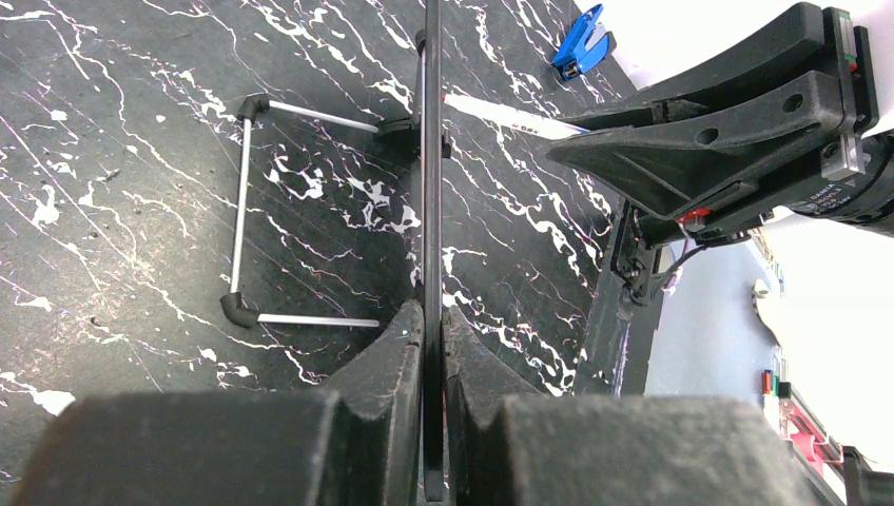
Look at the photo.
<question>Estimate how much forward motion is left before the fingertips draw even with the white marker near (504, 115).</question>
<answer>Looks like 5.2 inches.</answer>
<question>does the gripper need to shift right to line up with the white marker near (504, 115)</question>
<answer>Yes</answer>
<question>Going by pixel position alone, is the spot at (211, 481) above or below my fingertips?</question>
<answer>In the image, the spot at (211, 481) is below the fingertips.</answer>
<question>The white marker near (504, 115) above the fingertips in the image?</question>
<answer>Yes.</answer>
